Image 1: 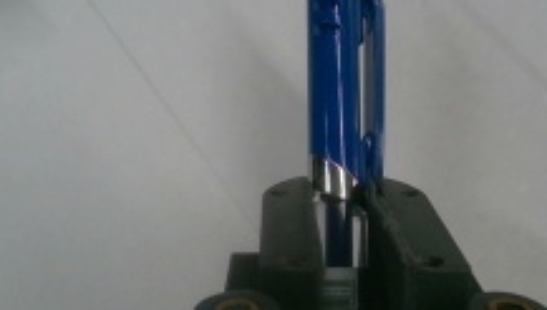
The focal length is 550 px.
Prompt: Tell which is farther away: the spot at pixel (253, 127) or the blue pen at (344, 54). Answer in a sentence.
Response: That would be the spot at pixel (253, 127).

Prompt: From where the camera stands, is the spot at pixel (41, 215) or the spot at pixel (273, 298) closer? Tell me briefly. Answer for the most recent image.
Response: The spot at pixel (273, 298), it seems.

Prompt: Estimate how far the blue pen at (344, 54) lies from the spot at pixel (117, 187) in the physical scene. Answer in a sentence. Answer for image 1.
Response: That's roughly 9.7 cm.

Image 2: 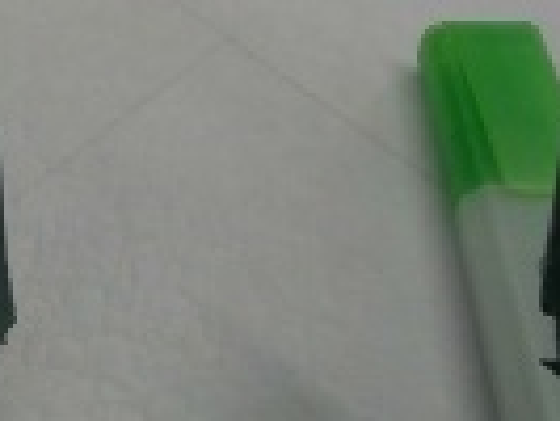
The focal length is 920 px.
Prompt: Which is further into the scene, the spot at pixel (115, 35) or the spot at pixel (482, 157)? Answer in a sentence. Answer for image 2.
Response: The spot at pixel (115, 35) is further.

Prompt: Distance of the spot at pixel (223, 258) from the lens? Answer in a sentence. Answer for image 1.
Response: I'd estimate 15.1 cm.

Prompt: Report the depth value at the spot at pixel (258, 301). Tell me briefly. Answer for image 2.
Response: 15.7 cm, roughly.

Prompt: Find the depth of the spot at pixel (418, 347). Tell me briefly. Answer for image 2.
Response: 15.5 cm from the camera.

